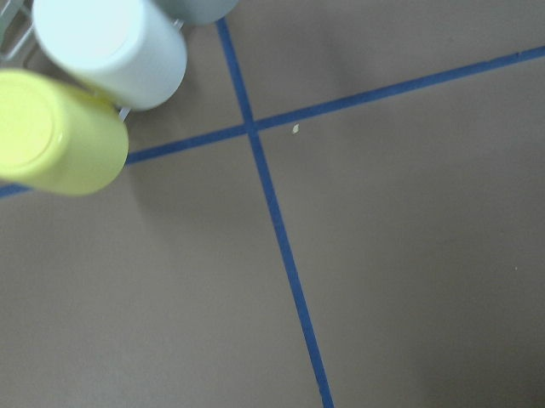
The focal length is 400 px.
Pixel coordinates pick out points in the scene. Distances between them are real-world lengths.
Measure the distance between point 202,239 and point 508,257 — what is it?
0.29 metres

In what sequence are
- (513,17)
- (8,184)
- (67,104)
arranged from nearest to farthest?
(67,104)
(8,184)
(513,17)

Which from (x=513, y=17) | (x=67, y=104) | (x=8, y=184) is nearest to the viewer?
(x=67, y=104)

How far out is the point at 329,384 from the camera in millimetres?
376

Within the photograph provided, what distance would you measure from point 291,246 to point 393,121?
152 mm

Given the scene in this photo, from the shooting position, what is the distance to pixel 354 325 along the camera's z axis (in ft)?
1.23

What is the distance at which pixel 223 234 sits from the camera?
0.36 m

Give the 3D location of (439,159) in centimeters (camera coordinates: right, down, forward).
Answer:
(15.8, -4.5, 37.6)

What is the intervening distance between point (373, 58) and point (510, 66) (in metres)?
0.13

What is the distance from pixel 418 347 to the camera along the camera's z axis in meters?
0.38

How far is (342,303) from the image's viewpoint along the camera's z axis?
0.37 metres

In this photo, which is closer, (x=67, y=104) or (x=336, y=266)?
(x=67, y=104)

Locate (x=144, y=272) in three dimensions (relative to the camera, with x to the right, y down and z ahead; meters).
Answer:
(-0.117, 0.060, 0.361)

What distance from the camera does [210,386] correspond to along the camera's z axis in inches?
14.50

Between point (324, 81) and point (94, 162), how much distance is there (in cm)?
21.9

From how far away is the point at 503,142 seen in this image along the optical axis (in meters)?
0.38

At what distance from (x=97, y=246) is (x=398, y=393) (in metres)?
0.32

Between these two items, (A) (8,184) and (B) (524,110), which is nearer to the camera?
(A) (8,184)

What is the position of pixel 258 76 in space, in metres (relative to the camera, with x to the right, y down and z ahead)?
(-0.013, -0.119, 0.363)

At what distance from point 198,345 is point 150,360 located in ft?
0.15

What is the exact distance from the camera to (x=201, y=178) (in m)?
0.36

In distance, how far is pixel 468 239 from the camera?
0.38 metres
